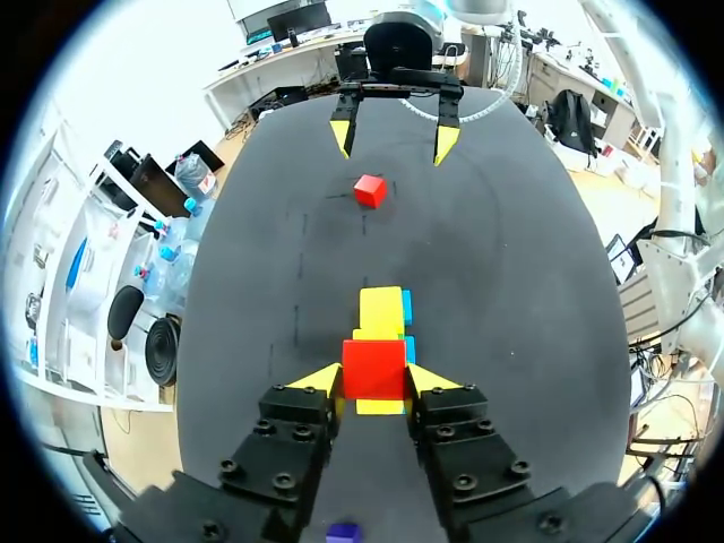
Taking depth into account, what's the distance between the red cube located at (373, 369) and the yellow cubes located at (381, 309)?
Somewhere around 5.7 centimetres.

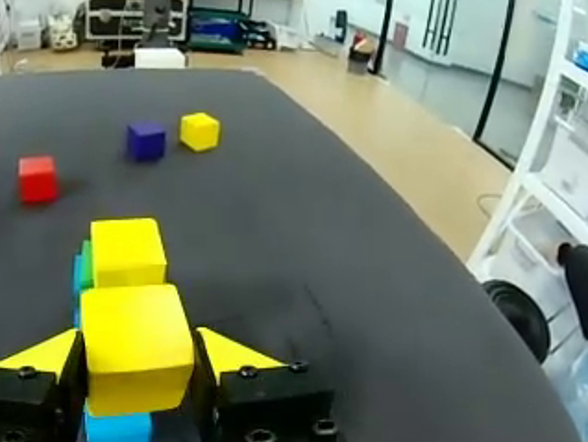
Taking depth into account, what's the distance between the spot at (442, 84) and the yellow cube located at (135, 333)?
Somewhere around 422.2 centimetres.

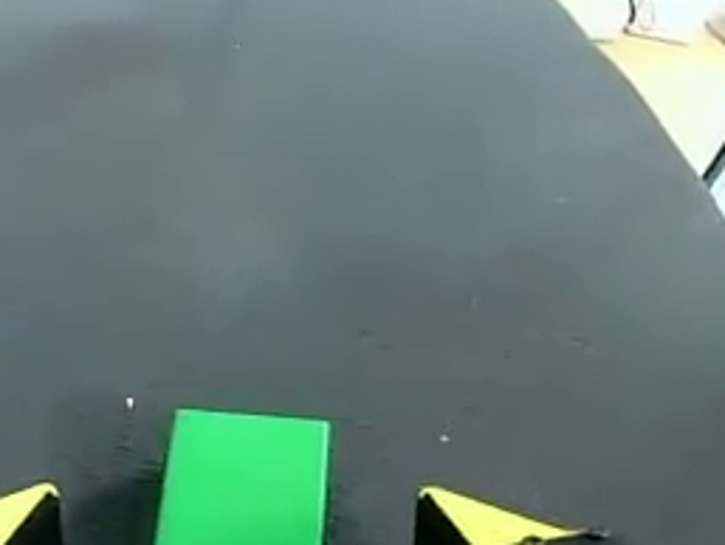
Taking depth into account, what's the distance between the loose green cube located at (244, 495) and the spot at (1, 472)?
Somewhere around 6.9 centimetres.

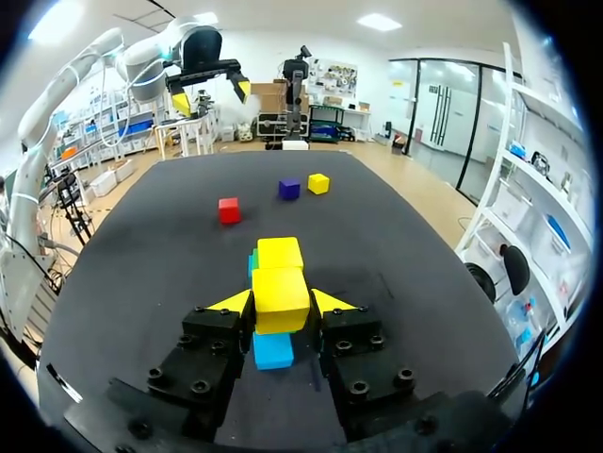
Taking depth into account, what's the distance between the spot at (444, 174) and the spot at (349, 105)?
Somewhere around 263.3 centimetres.

